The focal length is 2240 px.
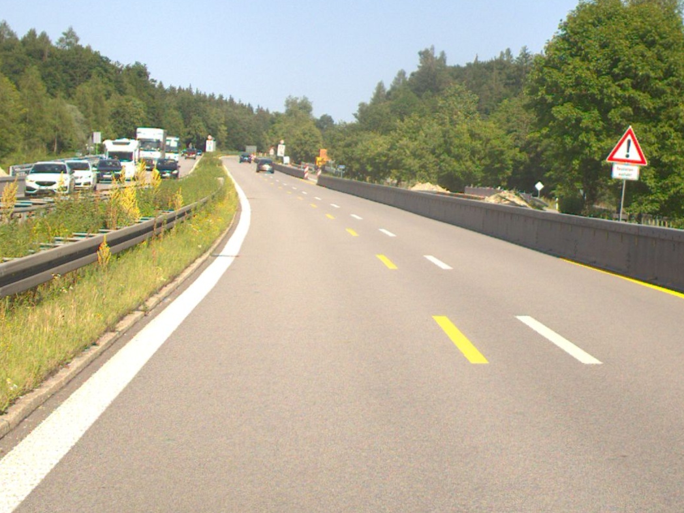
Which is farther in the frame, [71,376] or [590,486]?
[71,376]

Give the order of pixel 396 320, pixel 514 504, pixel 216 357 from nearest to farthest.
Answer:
pixel 514 504 → pixel 216 357 → pixel 396 320

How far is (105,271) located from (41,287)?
18.6ft

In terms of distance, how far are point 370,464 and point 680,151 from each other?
221ft

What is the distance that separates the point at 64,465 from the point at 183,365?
19.6 feet

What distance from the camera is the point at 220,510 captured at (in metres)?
10.2

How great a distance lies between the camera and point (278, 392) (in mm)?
15586

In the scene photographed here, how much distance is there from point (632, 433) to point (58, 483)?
3776mm

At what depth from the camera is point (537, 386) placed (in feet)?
53.1

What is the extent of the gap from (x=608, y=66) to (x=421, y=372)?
61632 mm

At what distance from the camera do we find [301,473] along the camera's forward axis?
11427 mm

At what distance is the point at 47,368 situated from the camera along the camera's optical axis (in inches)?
588

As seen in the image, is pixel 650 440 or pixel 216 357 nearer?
pixel 650 440

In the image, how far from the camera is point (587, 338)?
66.6 feet

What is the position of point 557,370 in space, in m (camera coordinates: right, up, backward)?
(1.67, -0.88, -17.31)

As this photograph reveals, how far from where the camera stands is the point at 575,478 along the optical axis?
11.3 m

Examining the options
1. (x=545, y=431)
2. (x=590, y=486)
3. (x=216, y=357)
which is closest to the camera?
(x=590, y=486)

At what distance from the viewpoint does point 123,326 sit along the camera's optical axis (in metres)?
19.8

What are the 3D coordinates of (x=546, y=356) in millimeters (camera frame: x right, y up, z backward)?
(1705, -826, -18636)

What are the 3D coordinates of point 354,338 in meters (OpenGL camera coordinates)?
(0.11, -0.74, -20.39)

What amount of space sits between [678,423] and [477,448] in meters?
1.81

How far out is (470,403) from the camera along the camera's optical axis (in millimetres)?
14861

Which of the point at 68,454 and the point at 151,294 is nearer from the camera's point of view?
the point at 68,454
